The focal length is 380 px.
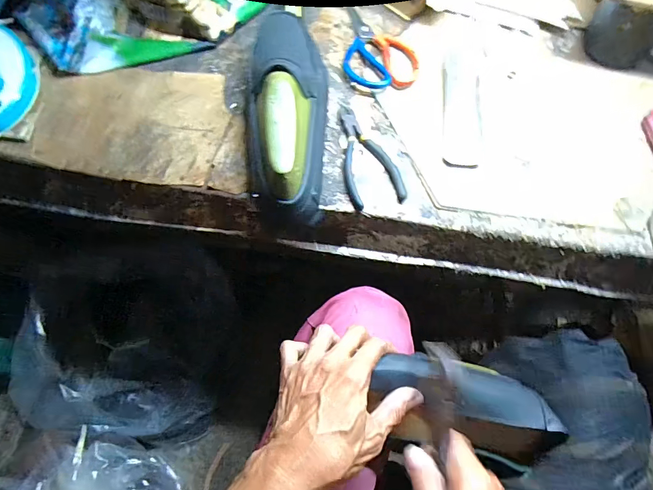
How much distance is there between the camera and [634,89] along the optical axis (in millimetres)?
541

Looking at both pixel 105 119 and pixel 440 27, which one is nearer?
pixel 105 119

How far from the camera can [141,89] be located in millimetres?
509

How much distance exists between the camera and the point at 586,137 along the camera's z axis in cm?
50.2

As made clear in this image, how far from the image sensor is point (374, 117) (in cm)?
50.9

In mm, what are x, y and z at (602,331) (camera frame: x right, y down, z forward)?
(486, 152, 656)

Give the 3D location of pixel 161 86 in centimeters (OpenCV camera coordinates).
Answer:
(-21.9, -21.0, 51.2)

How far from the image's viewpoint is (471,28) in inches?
22.57

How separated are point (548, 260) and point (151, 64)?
581 mm

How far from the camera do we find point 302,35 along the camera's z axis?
49.2 centimetres

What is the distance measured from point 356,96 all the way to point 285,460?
17.39 inches

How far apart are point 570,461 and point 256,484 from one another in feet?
1.009

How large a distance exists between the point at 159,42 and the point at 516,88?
49.6 centimetres

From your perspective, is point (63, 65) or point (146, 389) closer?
point (63, 65)

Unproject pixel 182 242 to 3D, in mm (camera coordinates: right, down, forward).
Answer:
(-313, -5, 831)

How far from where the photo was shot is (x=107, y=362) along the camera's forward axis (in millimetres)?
832

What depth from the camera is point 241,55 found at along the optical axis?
0.547 metres

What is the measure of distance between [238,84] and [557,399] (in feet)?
1.805

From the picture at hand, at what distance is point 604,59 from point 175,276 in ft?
2.856

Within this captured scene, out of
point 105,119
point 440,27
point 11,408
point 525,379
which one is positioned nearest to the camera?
point 525,379

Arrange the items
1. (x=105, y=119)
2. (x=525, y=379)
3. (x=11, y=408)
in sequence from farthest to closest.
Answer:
1. (x=11, y=408)
2. (x=105, y=119)
3. (x=525, y=379)

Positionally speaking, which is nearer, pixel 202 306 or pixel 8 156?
pixel 8 156

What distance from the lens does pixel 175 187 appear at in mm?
463
